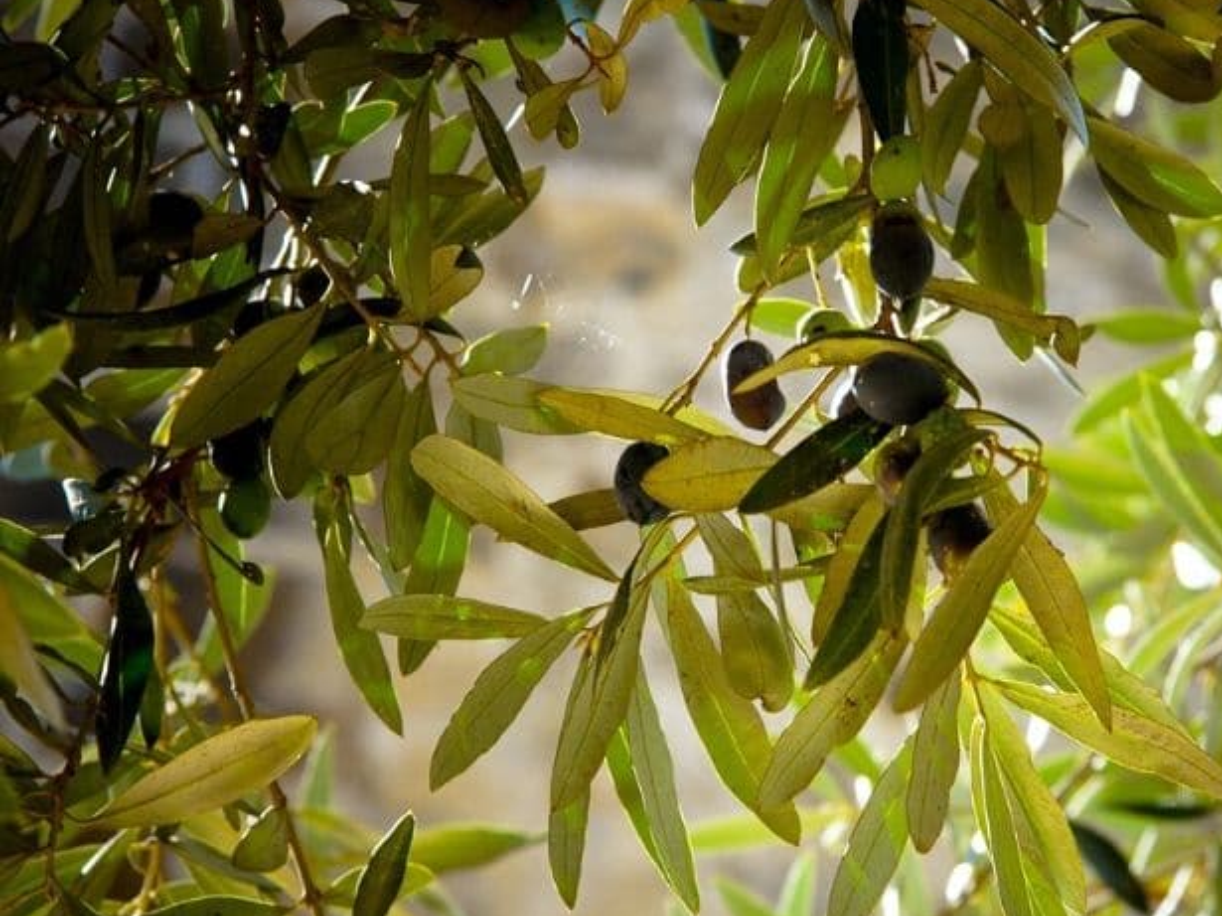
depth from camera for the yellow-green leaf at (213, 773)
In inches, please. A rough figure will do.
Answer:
21 in or so.
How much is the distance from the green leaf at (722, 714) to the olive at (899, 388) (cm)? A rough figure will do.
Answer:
Around 9 cm.
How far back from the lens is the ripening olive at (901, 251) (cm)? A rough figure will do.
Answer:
Depth: 55 cm.
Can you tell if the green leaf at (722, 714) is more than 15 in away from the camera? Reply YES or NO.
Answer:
YES
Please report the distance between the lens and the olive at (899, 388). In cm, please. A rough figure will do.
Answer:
Somewhere near 52 cm.
